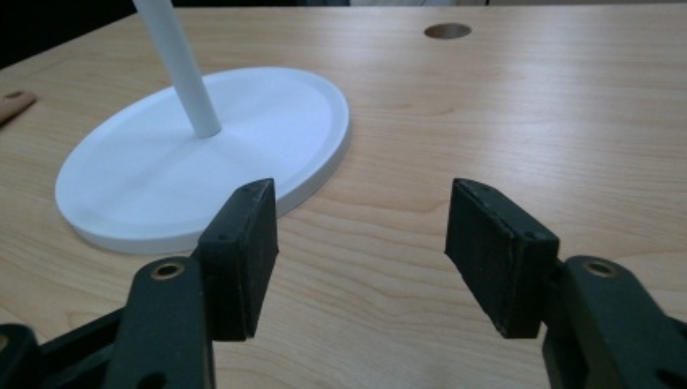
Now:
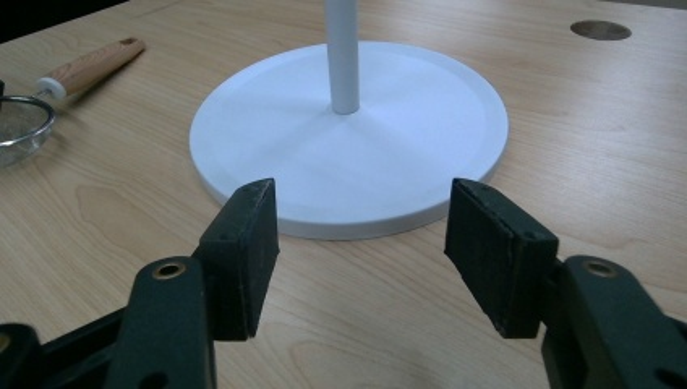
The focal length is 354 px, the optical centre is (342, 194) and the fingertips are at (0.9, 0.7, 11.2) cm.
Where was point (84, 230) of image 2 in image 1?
out of view
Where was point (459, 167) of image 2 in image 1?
[301, 166]
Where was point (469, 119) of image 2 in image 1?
[316, 123]
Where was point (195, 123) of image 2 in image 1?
[63, 169]
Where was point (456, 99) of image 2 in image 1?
[307, 108]
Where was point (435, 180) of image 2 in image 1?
[282, 179]
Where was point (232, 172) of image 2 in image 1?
[96, 208]
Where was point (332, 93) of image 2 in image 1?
[191, 120]
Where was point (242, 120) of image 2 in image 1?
[111, 159]
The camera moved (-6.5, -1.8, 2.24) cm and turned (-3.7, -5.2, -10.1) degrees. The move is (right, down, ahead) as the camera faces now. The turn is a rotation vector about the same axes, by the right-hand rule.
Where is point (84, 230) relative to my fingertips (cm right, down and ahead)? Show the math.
Match in image 1: out of view, so can't triangulate
Depth by eye ≈ 18.9 cm
Right of the camera = (x - centre x) * depth / focal length = (84 - 342) * 18.9 / 354 = -13.8 cm
Down from the camera = (y - centre y) * depth / focal length = (230 - 194) * 18.9 / 354 = 1.9 cm
From the fingertips = (right, down, depth) - fingertips = (-13.8, 1.9, 18.9) - (0.9, 0.7, 11.2) = (-14.7, 1.2, 7.7) cm
Between the fingers? no
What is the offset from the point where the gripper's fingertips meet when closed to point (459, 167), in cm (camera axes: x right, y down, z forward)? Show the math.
Match in image 1: (301, 166)
Lens distortion: small
With the camera's turn undone = (301, 166) rotated by (3.7, 5.2, 10.1) degrees = (341, 139)
Shift in x = 341 - 459 = -118 px
Pixels from centre = 341 - 342 = -1 px
Depth = (focal length * move right - pixels from centre * move ahead) / shift = (354 * (-6.5) - (-1) * 2.24) / (-118) = (-2301 - (-2.24)) / (-118) = -2298.76 / (-118) = 19.5 cm
Right of the camera = (x - centre x) * depth / focal length = (459 - 342) * 19.5 / 354 = 6.4 cm
Down from the camera = (y - centre y) * depth / focal length = (167 - 194) * 19.5 / 354 = -1.5 cm
From the fingertips = (right, down, depth) - fingertips = (6.4, -1.5, 19.5) - (0.9, 0.7, 11.2) = (5.5, -2.2, 8.3) cm
Between the fingers? no
